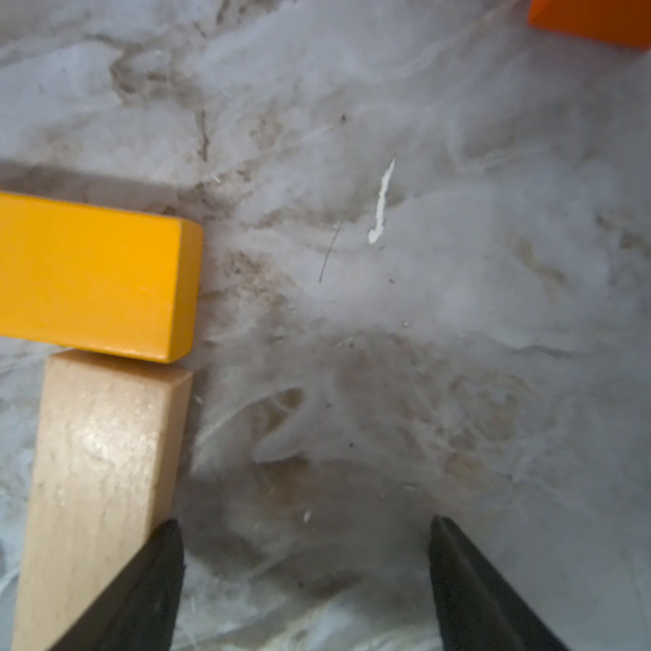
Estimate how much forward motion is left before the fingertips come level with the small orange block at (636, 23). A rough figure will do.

About 32 millimeters

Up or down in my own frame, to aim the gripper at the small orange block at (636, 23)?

Up

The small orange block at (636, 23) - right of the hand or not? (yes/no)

Yes

